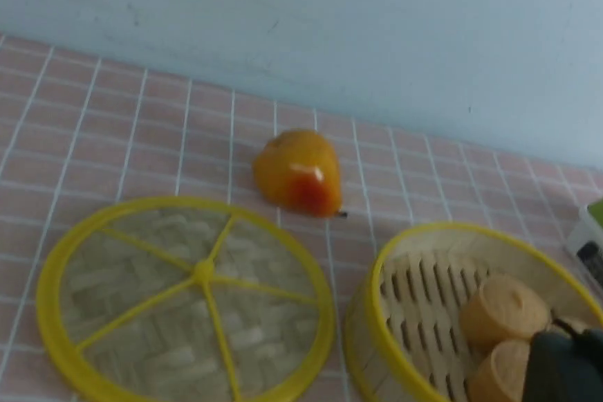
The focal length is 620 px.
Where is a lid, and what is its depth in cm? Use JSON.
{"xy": [187, 313], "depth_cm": 44.9}
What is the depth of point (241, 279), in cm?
48.8
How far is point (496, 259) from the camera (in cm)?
58.8
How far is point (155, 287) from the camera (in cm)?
45.8
